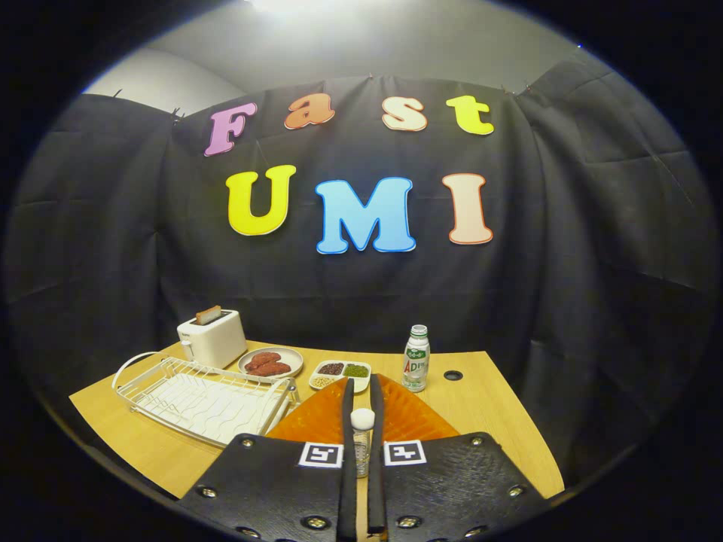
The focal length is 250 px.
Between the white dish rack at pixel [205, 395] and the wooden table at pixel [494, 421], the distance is 677 mm.
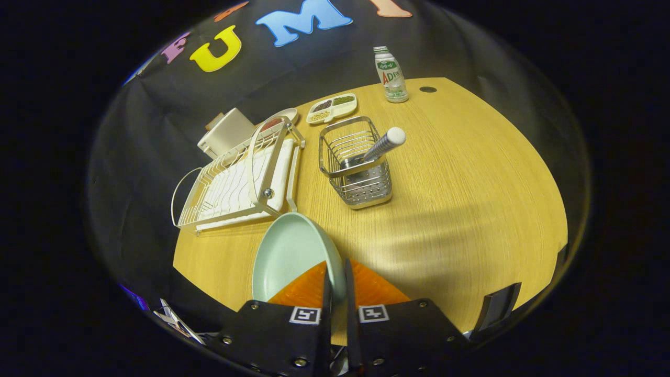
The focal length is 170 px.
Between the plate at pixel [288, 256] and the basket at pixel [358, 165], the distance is 153 mm.
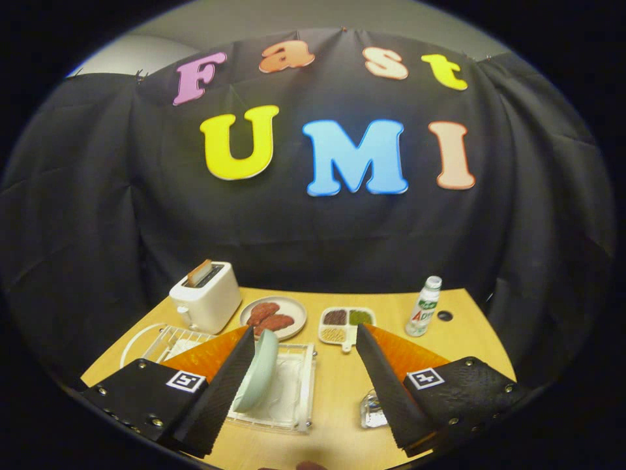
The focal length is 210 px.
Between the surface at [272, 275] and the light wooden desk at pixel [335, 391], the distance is 572 mm.
